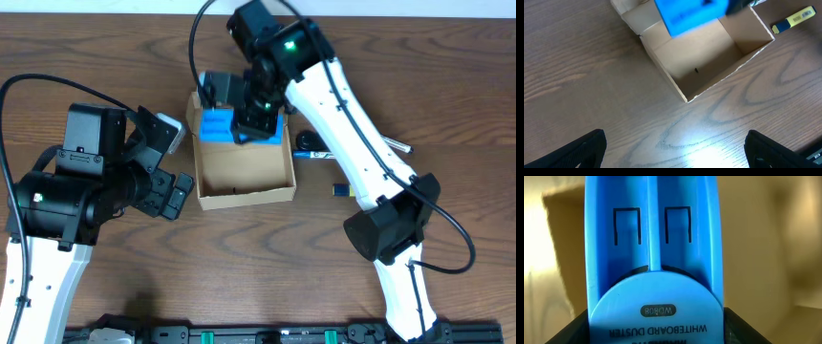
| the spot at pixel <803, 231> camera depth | 28.3 cm |
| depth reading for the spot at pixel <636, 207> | 8.7 cm |
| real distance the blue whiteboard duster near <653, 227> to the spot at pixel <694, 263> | 2.4 cm |
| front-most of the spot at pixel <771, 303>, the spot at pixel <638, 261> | the spot at pixel <638, 261> |
